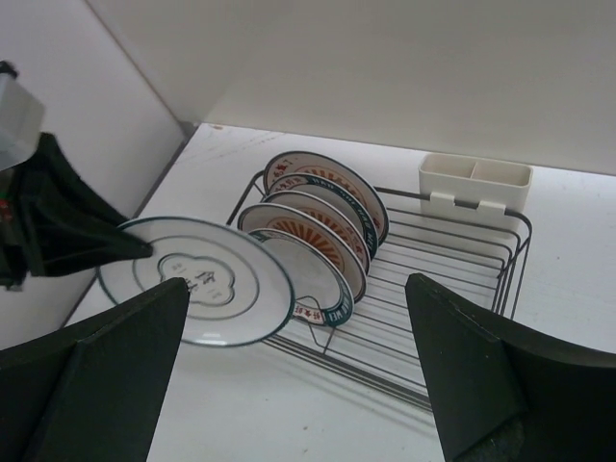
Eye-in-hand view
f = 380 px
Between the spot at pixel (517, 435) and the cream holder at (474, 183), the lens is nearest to the spot at pixel (517, 435).
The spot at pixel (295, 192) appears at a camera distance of 19 inches.
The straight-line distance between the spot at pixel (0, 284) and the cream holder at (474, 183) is 18 inches.
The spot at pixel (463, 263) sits 22 inches from the camera.
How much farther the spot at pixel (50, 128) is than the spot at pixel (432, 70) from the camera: 7 inches.
